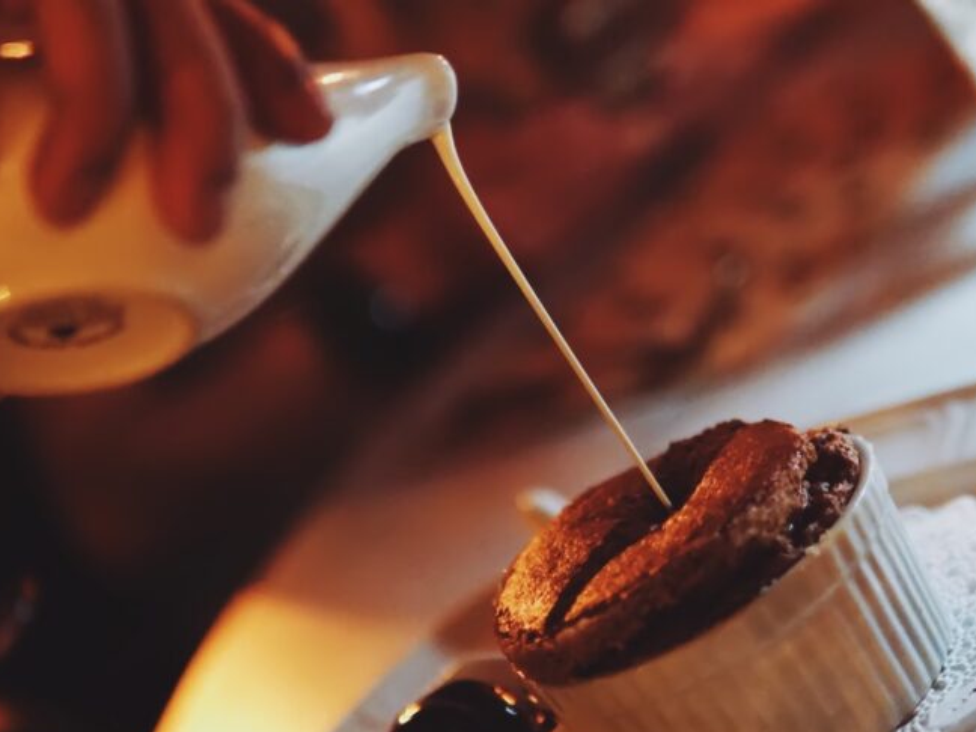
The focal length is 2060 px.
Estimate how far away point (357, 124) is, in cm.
41.7
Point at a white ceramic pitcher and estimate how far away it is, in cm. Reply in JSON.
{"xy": [116, 253], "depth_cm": 38.8}
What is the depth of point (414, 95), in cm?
43.0
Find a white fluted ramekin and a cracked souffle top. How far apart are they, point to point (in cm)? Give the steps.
White fluted ramekin: pixel (773, 680), depth ~ 42.9 cm
Cracked souffle top: pixel (671, 556), depth ~ 42.6 cm
Gap in the image plane ~ 3.4 cm
Depth gap = 42.9 - 42.6 = 0.3 cm
Total distance = sqrt(gap in the image plane**2 + depth gap**2) = sqrt(3.4**2 + 0.3**2) = 3.4 cm
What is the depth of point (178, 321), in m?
0.415
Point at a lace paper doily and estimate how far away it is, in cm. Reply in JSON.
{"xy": [955, 707], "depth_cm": 42.3}
